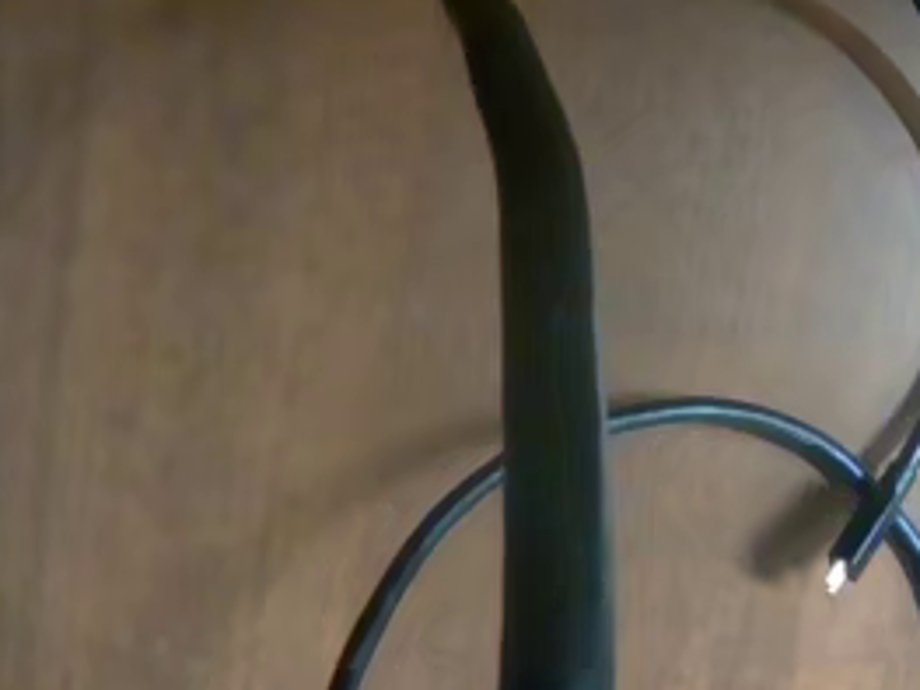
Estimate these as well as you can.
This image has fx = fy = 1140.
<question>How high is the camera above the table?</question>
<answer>It's 27.9 centimeters up.</answer>
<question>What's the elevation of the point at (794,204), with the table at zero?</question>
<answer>It's 0.0 centimeters up.</answer>
